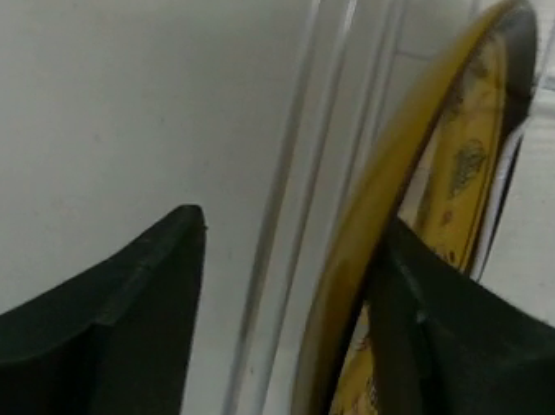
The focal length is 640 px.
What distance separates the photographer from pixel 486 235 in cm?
24.3

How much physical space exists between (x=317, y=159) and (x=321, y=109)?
20mm

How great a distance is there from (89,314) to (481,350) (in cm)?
5.0

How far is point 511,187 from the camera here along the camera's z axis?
0.24 meters

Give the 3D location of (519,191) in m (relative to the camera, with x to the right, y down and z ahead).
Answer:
(0.091, -0.006, 0.238)

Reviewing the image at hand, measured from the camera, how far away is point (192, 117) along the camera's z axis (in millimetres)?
259

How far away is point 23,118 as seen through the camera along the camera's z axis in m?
0.28

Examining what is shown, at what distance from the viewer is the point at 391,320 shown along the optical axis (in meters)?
0.10

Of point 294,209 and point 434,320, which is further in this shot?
point 294,209

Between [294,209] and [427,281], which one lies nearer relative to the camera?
[427,281]

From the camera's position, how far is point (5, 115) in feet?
0.91

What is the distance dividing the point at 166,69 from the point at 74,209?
75 millimetres

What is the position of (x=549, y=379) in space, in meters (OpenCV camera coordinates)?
(0.019, 0.012, 0.044)

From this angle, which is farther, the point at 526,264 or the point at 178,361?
the point at 526,264

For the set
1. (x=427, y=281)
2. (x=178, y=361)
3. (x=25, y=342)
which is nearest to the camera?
(x=25, y=342)

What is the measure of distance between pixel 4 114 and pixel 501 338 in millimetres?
256

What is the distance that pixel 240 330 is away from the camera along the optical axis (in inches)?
11.02

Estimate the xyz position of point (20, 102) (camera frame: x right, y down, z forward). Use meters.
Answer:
(-0.110, -0.045, 0.275)

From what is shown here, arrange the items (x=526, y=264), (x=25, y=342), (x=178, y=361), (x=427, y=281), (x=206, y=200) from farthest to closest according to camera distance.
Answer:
(x=206, y=200)
(x=526, y=264)
(x=178, y=361)
(x=427, y=281)
(x=25, y=342)

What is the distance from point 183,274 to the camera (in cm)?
13.6

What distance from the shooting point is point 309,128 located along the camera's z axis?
9.83 inches

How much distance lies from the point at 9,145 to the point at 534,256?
223 mm
